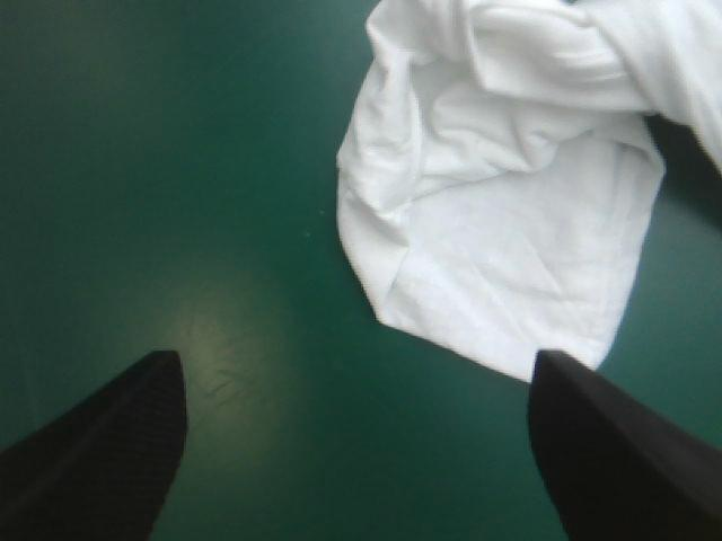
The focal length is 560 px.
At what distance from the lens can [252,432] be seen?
0.279 meters

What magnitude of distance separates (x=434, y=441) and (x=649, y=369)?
103mm

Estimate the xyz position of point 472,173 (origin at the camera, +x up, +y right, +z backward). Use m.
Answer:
(0.031, 0.051, -0.248)

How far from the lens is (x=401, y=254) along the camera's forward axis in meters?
0.256

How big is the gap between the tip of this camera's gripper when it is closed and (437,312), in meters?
0.143

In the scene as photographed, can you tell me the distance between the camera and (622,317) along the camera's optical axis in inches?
10.02

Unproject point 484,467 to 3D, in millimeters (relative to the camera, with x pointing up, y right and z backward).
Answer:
(-107, 61, -267)

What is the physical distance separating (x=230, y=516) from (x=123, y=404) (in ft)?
0.727

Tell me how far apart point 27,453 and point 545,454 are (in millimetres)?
90

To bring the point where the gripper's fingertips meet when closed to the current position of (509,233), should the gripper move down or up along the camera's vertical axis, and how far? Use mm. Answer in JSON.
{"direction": "up", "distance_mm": 36}

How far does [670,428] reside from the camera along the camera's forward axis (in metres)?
0.085

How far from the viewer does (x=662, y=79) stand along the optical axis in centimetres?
22.3

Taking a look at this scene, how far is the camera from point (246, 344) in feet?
0.910

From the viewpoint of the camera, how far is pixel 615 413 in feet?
0.293

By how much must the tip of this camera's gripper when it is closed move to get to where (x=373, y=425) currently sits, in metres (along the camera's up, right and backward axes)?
(-0.057, 0.007, -0.152)

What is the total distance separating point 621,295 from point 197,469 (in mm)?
219

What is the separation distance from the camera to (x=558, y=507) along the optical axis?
0.106 meters

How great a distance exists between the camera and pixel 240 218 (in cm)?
27.5

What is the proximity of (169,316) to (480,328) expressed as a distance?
152 millimetres

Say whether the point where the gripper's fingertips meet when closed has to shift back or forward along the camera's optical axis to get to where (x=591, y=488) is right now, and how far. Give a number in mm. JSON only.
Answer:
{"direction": "back", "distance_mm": 27}

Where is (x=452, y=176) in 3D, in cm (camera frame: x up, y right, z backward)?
(3.0, 4.3, -24.9)

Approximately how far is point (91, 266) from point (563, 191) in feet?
0.757
